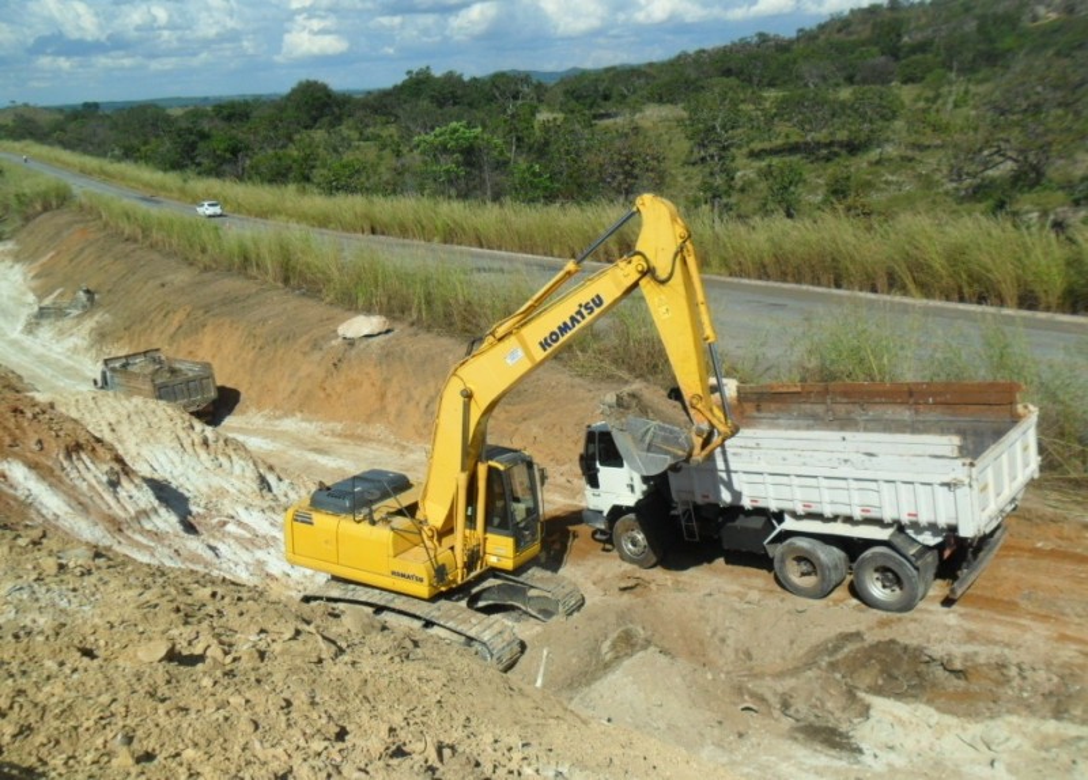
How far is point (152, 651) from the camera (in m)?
7.059
